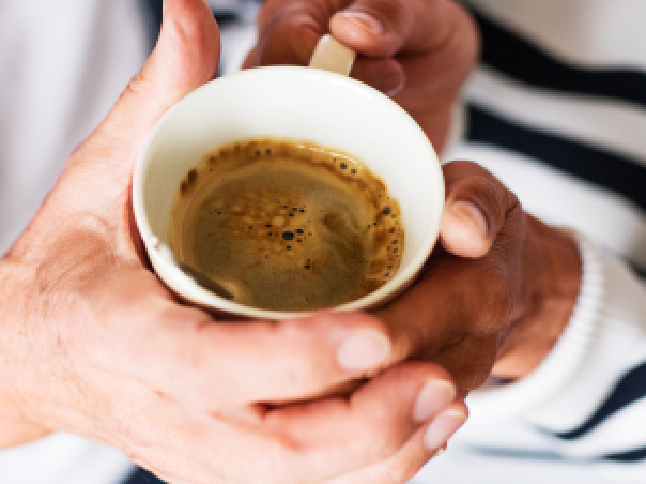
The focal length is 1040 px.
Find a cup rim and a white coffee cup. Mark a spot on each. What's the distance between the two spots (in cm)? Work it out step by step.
Cup rim: pixel (253, 311), depth ≈ 27.6 cm
White coffee cup: pixel (289, 118), depth ≈ 32.9 cm
Gap in the image plane ≈ 5.7 cm
Depth gap = 32.9 − 27.6 = 5.3 cm
Straight-line distance = √(gap in the image plane² + depth gap²) = √(5.7² + 5.3²) = 7.8 cm
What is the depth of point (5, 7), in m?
0.429
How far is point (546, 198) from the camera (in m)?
0.453
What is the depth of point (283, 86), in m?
0.316
